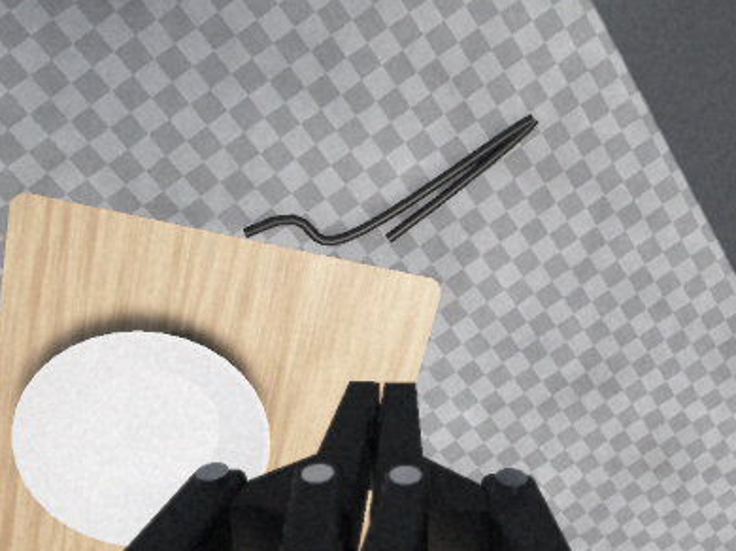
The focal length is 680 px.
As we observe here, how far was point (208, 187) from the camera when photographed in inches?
15.42

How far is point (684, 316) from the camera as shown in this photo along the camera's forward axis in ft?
1.432

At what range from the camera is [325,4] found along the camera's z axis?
36.7 cm

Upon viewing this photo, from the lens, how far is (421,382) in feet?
1.432

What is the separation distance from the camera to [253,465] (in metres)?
0.423

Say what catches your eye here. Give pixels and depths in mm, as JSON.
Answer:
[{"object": "plate", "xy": [133, 429], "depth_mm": 427}]

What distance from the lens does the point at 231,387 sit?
411 millimetres

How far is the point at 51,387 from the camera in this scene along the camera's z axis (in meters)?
0.402
